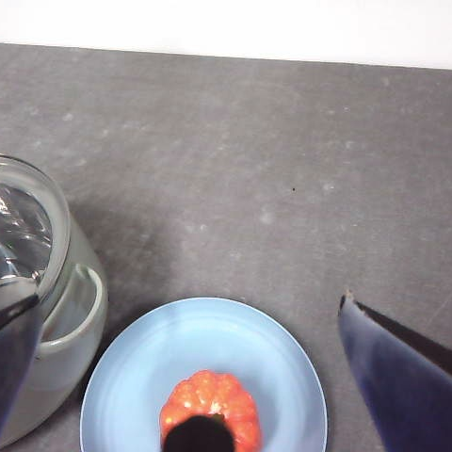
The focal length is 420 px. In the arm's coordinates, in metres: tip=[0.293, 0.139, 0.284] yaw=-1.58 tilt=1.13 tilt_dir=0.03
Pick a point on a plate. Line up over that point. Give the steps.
Plate: at (128, 377)
Where the gripper would land: below the image
Gap right in the image ≈ -0.077 m
Gap up in the image ≈ 0.093 m
Image right, in the arm's axes = (cos(yaw), sin(yaw)) = (cos(-1.58), sin(-1.58)) = (-0.009, -1.000)
Image up, in the arm's axes = (-sin(yaw), cos(yaw)) = (1.000, -0.009)
Move = gap right · image right + gap up · image up = -0.077 · (-0.009, -1.000) + 0.093 · (1.000, -0.009) = (0.094, 0.076) m
Target = tip + move = (0.293, 0.139) + (0.094, 0.076) = (0.387, 0.215) m
Distance to move = √(0.094² + 0.076²) = 0.121 m
Lined up already (within 0.02 m)? 0.121 ≥ 0.02, so no
